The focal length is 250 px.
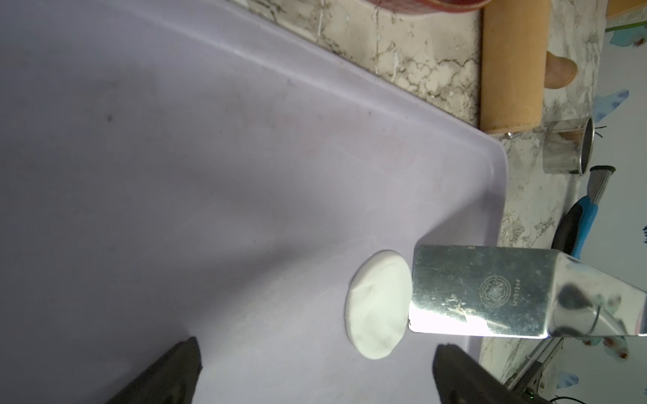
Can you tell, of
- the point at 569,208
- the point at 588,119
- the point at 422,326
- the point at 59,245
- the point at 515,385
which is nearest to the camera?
the point at 59,245

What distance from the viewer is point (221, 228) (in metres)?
0.098

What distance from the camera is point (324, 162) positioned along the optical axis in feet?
0.413

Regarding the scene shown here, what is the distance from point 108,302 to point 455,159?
22.1 cm

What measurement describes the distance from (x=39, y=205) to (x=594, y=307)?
10.41 inches

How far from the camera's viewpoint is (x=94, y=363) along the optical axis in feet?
0.254

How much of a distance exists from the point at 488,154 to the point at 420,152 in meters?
0.102

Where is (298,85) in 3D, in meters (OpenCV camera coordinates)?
(-0.011, -0.048, 0.113)

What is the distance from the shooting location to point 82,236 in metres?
0.073

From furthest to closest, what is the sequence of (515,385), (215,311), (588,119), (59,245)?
(515,385)
(588,119)
(215,311)
(59,245)

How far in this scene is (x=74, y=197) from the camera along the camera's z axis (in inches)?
2.82

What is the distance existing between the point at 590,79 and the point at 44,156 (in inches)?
27.30

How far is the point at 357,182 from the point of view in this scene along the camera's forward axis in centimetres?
14.0

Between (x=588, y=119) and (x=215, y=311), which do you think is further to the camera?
(x=588, y=119)

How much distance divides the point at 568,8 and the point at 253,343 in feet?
1.666

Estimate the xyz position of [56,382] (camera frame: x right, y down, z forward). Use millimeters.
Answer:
(-81, 51, 72)

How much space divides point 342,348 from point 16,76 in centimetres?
16.5

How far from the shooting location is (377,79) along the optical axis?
132 millimetres

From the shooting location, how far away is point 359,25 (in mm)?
135

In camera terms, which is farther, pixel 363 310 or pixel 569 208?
pixel 569 208

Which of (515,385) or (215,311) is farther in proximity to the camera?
(515,385)

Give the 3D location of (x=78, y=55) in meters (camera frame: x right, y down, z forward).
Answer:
(-0.069, -0.039, 0.070)

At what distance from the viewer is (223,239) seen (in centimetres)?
9.9
